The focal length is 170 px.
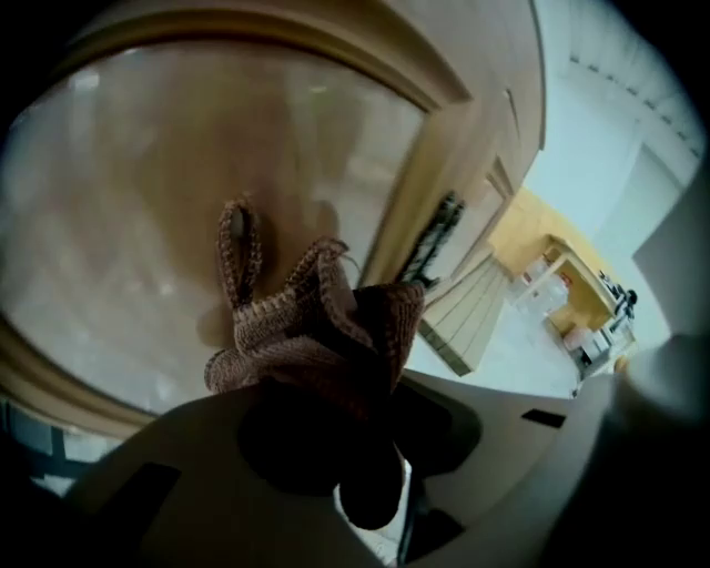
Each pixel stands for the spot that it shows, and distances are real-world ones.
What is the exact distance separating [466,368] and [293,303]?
796mm

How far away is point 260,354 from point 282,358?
0.012m

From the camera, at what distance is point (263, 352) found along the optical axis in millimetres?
73

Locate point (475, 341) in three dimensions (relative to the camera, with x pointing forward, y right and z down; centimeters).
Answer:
(69.0, 58.2, 26.5)

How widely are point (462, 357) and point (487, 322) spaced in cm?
39.4

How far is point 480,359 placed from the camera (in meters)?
0.622

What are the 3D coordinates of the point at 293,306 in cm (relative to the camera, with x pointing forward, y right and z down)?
(7.5, -2.9, 0.9)

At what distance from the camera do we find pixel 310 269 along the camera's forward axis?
75mm

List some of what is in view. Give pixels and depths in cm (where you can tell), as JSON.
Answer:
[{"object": "bunched cloth", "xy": [315, 333], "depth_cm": 8.0}, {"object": "dark door handle", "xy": [429, 240]}]

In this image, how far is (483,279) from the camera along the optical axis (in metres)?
1.144

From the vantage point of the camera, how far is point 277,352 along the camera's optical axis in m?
0.074

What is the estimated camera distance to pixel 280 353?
7.4 centimetres

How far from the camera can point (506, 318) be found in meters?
0.975

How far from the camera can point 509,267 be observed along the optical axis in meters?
1.567
